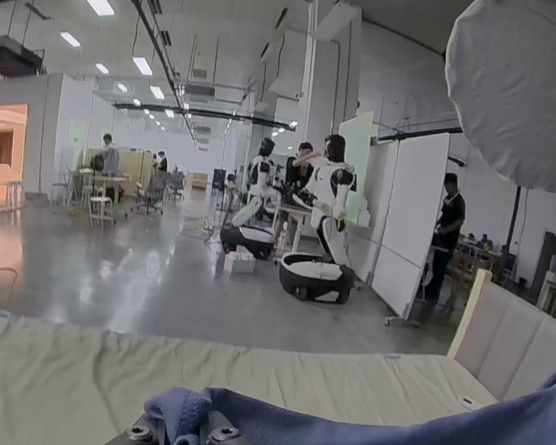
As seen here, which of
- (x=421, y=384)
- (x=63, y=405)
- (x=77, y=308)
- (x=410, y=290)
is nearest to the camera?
(x=63, y=405)

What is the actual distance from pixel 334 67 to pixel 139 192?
15.503ft

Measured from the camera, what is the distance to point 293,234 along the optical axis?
4324mm

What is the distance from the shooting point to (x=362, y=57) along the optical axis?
655.9 cm

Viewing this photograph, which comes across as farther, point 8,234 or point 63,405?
point 8,234

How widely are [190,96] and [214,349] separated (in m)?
7.42

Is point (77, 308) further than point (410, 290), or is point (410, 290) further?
point (410, 290)

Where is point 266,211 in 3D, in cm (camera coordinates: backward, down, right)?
(-435.6, -14.8, -15.0)

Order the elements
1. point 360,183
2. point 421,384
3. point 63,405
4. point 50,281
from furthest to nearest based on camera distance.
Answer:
point 360,183 → point 50,281 → point 421,384 → point 63,405

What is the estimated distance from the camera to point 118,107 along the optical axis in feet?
20.97

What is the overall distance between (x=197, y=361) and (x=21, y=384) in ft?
1.57

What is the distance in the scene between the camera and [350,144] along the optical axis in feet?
14.12

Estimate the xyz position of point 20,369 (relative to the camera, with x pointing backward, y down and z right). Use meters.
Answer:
(-0.506, 0.347, -0.608)

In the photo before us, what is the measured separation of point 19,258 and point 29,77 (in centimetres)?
527.3

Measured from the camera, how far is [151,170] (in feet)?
20.58

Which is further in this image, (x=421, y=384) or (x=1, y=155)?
(x=1, y=155)

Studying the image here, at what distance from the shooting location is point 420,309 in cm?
354.4

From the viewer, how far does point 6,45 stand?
379.3 cm

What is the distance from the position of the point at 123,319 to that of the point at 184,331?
0.43 metres

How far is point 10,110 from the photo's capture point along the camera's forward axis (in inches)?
195.80

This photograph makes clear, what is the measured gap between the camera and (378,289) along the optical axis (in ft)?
11.32

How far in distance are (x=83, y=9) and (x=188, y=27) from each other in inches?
95.26

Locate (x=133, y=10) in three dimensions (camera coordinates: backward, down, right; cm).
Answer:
(-501.5, -445.7, -246.3)
